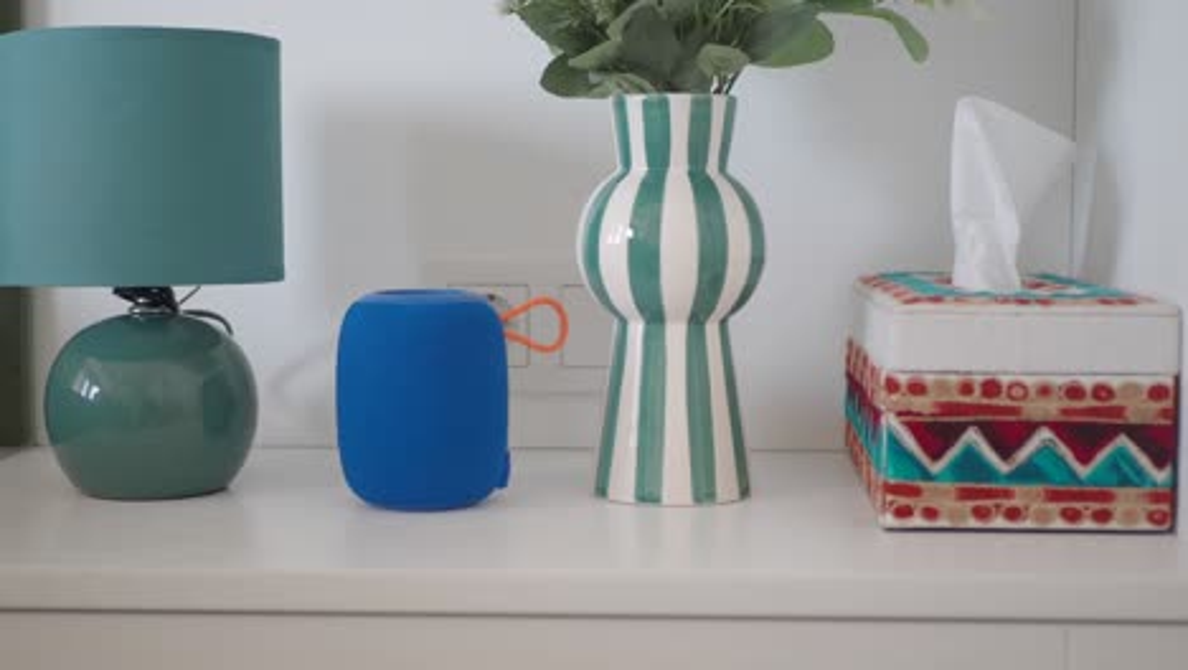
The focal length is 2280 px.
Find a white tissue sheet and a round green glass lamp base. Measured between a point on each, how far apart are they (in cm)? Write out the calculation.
White tissue sheet: pixel (998, 189), depth ≈ 139.5 cm
Round green glass lamp base: pixel (151, 407), depth ≈ 138.7 cm
Difference across the image ≈ 53.4 cm
Depth difference = 139.5 − 138.7 = 0.8 cm
Straight-line distance = √(difference across the image² + depth difference²) = √(53.4² + 0.8²) = 53.4 cm
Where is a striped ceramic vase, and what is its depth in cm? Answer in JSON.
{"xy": [671, 298], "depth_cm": 137.2}
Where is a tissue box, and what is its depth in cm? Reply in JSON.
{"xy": [1014, 404], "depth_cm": 130.8}
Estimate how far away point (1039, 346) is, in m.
1.303
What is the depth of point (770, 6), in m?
1.359
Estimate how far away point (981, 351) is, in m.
1.307
